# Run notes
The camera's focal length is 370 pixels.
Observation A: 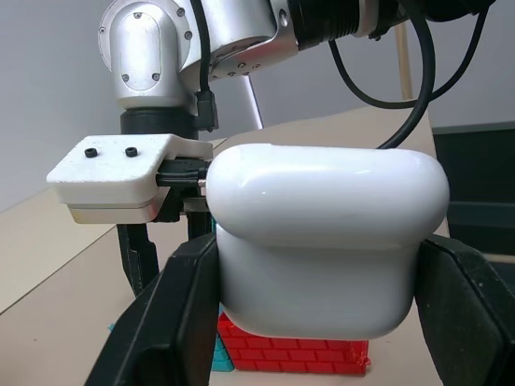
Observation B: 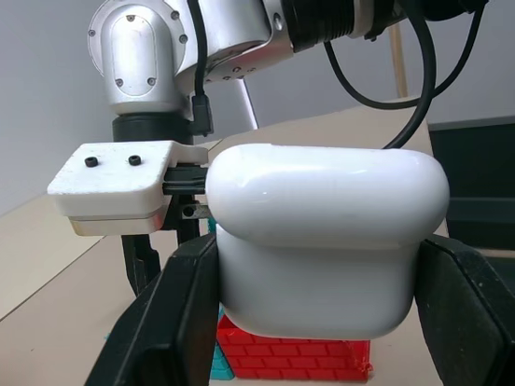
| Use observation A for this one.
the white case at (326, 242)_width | 4.7 cm |
